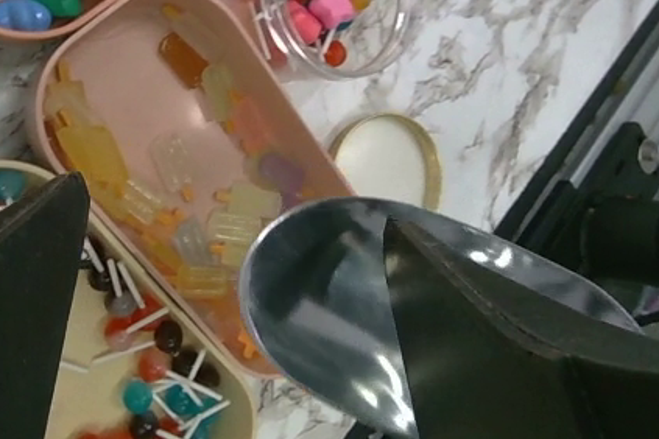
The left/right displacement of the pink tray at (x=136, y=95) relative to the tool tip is 5.0cm to the left.
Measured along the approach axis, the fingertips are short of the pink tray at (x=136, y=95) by 12.4cm.
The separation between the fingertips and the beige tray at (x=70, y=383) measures 17.1cm.
